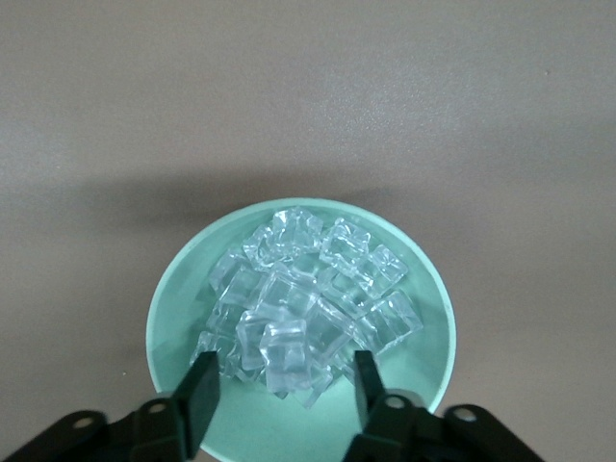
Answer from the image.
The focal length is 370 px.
How much farther from the viewer is point (191,44) than point (371,423), in mm? Just the number. 81
Range to point (209,97), in mm? Just the number. 188
How far is point (43,179) from where the picture was taken, in mm? Just the number. 196
From where this photo was taken, how far away is point (554,134), in mm? Just the number. 194
Depth to point (239,240), please. In mm, please. Just the number. 174
Length of the straight line joining point (554,134) and point (371,423), in mm? Just the number. 178
Find the distance between point (320,131) and the camera. In mm, please. Just the number. 192
